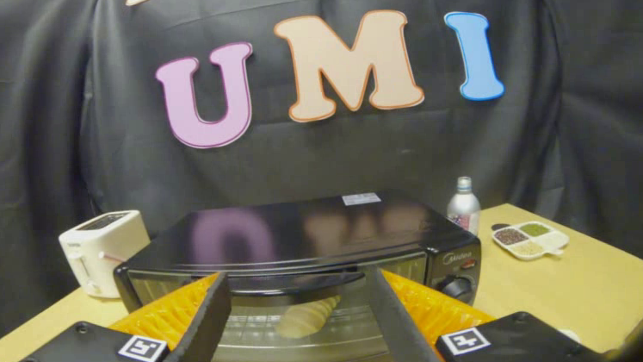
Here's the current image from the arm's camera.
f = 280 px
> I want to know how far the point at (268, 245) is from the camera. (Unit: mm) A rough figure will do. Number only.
252
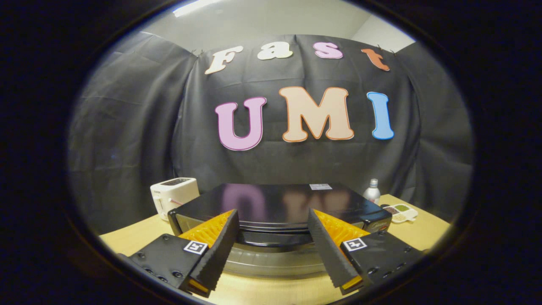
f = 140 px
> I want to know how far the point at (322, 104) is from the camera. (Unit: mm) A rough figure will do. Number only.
581
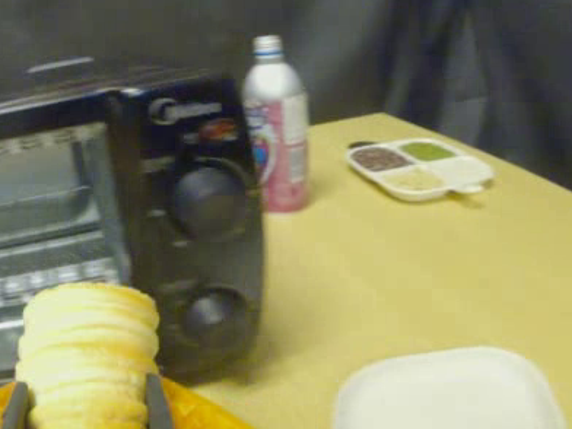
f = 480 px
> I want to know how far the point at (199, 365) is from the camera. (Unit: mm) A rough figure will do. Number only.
266
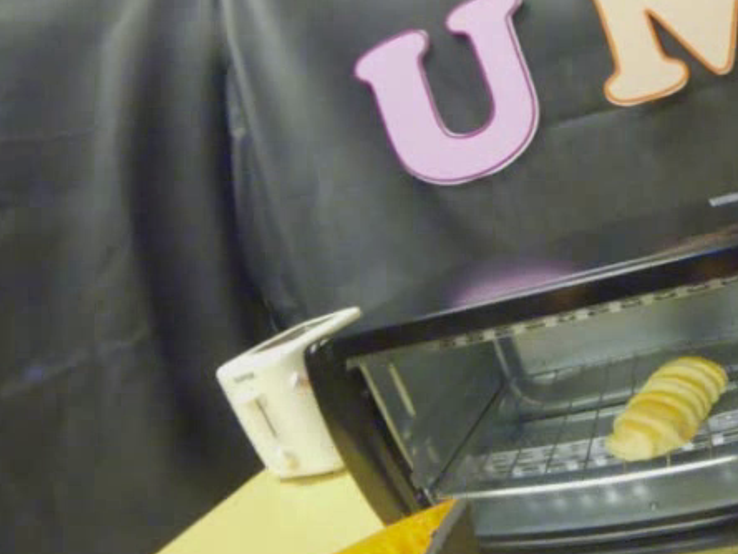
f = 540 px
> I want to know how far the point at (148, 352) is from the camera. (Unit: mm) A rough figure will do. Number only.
889
